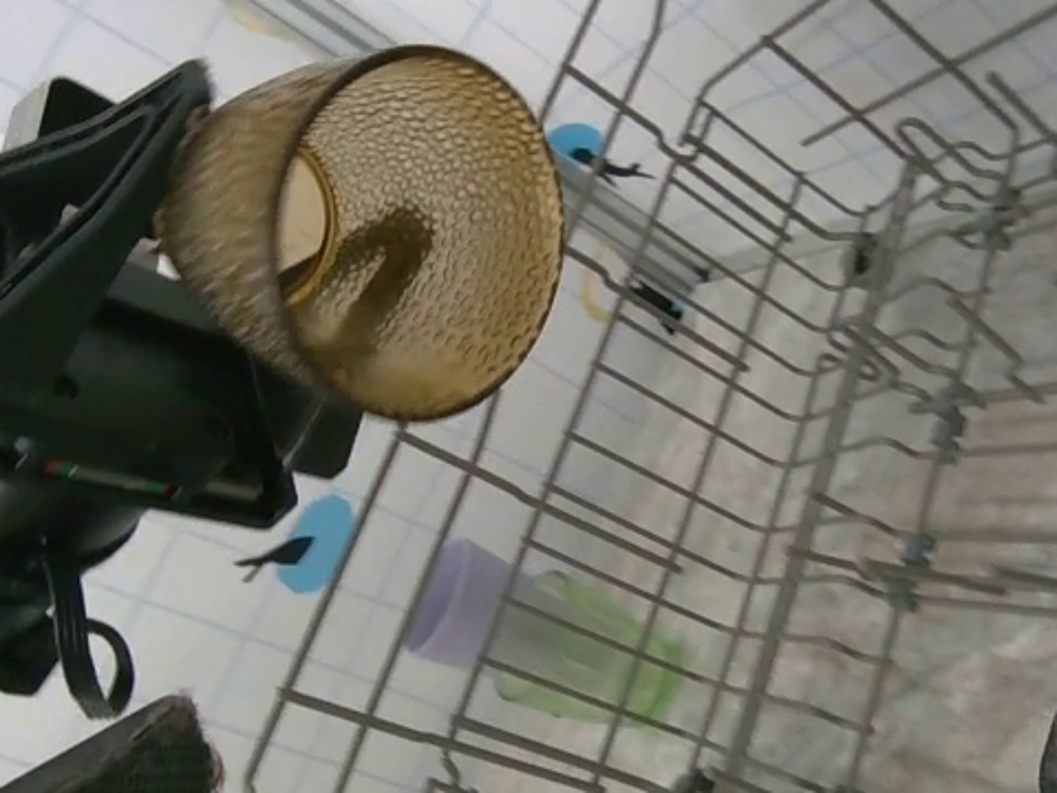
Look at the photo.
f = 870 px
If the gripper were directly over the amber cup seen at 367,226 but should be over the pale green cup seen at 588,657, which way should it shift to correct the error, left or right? right
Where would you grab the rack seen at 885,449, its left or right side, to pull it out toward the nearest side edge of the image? right
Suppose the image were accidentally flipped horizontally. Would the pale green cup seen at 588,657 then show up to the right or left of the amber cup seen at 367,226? left
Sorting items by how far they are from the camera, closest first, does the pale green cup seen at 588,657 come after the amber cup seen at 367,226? yes
